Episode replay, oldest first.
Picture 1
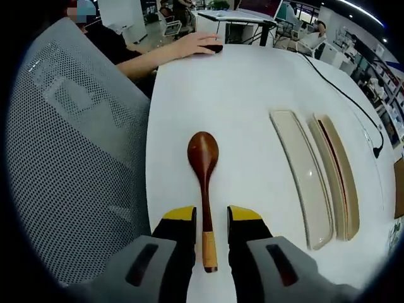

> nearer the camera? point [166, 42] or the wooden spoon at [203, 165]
the wooden spoon at [203, 165]
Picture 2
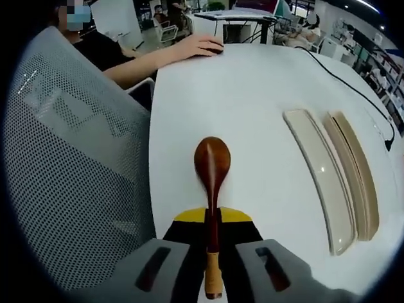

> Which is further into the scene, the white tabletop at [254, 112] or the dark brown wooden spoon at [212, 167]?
the white tabletop
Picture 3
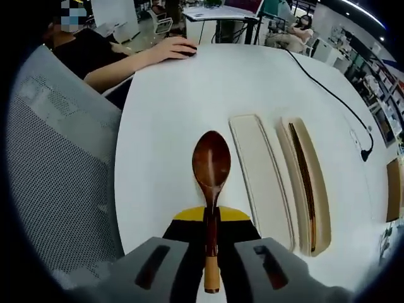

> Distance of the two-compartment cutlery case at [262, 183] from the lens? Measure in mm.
roughly 172 millimeters
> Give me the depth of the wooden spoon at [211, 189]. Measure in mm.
roughly 125 millimeters
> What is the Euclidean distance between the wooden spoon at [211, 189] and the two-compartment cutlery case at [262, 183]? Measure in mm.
roughly 87 millimeters
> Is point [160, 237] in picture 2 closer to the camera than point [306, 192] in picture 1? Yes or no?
yes
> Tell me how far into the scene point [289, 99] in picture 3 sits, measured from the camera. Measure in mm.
roughly 251 millimeters
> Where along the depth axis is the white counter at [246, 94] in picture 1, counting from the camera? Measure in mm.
roughly 232 millimeters
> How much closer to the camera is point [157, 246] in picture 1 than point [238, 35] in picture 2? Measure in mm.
1689 millimeters
